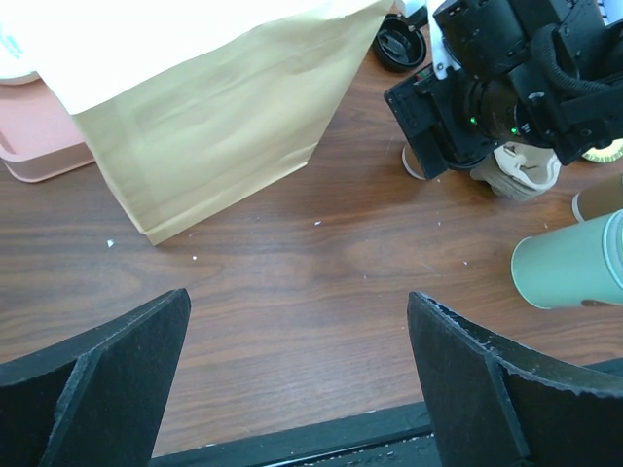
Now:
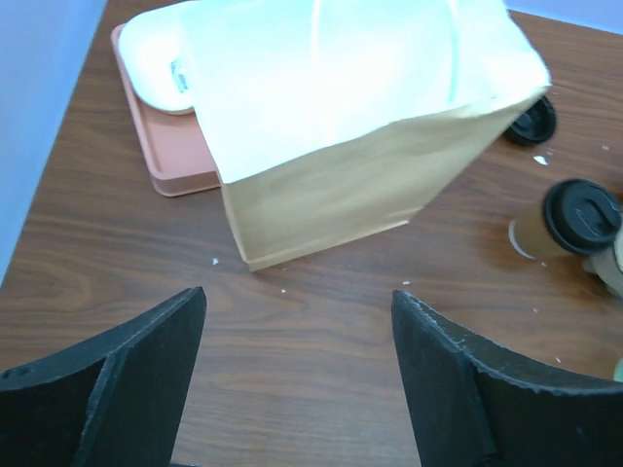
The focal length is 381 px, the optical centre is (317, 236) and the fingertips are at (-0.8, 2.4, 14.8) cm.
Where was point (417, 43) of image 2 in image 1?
out of view
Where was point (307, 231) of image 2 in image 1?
[201, 182]
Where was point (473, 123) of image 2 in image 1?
[342, 28]
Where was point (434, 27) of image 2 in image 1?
out of view
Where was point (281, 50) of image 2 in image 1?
out of view
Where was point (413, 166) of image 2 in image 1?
[294, 89]
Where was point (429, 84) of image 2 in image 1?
out of view
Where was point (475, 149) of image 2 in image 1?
[352, 64]
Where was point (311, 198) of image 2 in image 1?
[191, 136]
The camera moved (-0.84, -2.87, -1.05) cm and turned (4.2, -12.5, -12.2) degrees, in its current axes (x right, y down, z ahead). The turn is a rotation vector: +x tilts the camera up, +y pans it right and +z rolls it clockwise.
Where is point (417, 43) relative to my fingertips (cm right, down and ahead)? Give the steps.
In image 1: out of view, so can't triangulate
Depth: about 22.3 cm
Right of the camera: about 5.9 cm
Down from the camera: about -11.5 cm
Offset = (right, down, depth) - fingertips = (5.9, -11.5, 22.3) - (-0.8, 2.4, 14.8) = (6.7, -13.9, 7.5) cm
Between the fingers? no
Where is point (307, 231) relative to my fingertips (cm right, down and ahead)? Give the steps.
In image 1: (201, 182)
Lens distortion: small
Without the rotation = (201, 182) rotated by (-4.2, 12.5, 12.2) degrees = (298, 198)
Parallax in y = 198 - 231 = -33 px
Pixels from centre = 198 - 236 = -38 px
Depth = (focal length * move down - pixels from centre * move ahead) / parallax = (381 * (-2.87) - (-38) * (-1.05)) / (-33) = (-1093.47 - 39.9) / (-33) = -1133.37 / (-33) = 34.3 cm
Right of the camera = (x - centre x) * depth / focal length = (307 - 317) * 34.3 / 381 = -0.9 cm
Down from the camera = (y - centre y) * depth / focal length = (231 - 236) * 34.3 / 381 = -0.5 cm
Offset = (right, down, depth) - fingertips = (-0.9, -0.5, 34.3) - (-0.8, 2.4, 14.8) = (-0.1, -2.9, 19.5) cm
Between the fingers? no
